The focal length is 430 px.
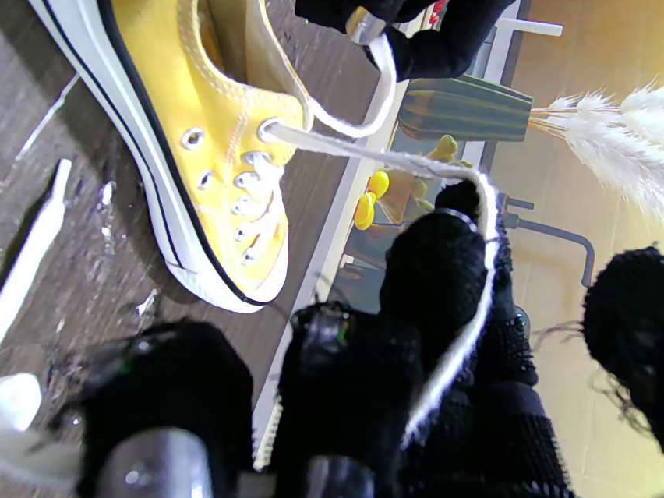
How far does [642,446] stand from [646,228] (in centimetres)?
28.0

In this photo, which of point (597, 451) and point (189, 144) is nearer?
point (189, 144)

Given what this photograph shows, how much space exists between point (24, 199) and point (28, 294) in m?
0.037

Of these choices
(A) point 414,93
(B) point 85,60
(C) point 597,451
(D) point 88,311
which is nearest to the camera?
(B) point 85,60

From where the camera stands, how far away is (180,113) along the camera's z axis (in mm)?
159

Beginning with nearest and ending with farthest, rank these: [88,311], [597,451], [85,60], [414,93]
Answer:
[85,60] → [88,311] → [597,451] → [414,93]

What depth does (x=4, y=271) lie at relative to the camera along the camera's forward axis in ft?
0.506

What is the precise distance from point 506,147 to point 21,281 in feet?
1.994

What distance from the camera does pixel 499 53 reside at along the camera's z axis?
26.19 inches

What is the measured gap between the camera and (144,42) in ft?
0.447

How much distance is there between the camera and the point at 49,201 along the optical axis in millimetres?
165

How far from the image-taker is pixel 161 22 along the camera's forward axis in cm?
13.4

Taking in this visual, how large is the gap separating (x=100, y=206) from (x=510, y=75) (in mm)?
647

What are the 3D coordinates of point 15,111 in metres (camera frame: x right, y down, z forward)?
(-0.101, -0.044, 0.143)

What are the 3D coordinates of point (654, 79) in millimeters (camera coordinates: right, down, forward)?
(484, -255, 604)

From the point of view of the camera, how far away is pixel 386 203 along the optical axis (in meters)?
0.585

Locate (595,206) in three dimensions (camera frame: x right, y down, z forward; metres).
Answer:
(0.370, -0.060, 0.572)

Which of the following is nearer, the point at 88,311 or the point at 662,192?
the point at 88,311

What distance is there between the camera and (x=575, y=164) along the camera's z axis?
23.26 inches

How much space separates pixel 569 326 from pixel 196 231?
1.667 feet

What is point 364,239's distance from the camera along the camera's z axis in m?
0.576

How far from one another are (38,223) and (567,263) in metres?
0.584

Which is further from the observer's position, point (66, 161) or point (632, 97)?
point (632, 97)
